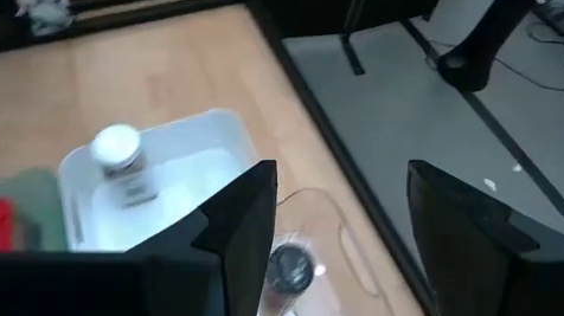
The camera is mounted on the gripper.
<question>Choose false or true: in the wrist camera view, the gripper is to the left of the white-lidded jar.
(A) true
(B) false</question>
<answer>B</answer>
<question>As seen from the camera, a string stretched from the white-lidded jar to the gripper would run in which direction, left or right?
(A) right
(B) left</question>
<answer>A</answer>
